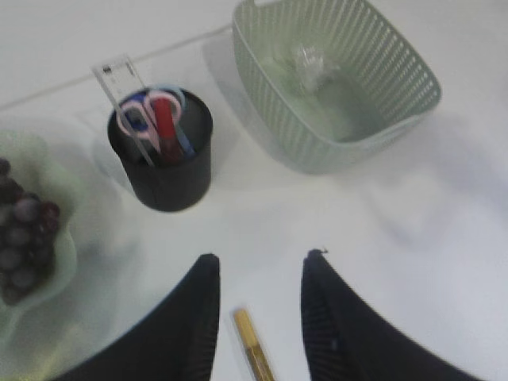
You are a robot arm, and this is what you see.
Give the vertical distance between the gripper's pointing direction and the gold pen located at (x=252, y=355) in the hand-mounted camera view. Answer in a sentence. -> Seen from the wrist camera, the gold pen located at (x=252, y=355) sits off the gripper axis vertically, at 7.2 inches down.
Work out how far the gold pen located at (x=252, y=355) is from the camera's viewpoint. Answer in a sentence. -> From the lens, the gold pen located at (x=252, y=355) is about 12.9 inches away.
The gripper needs to line up with the gold pen located at (x=252, y=355); what side-to-side move does that take? Answer in a sentence. -> The side-to-side move that centers the gripper on the gold pen located at (x=252, y=355) is 0.2 inches to the left.
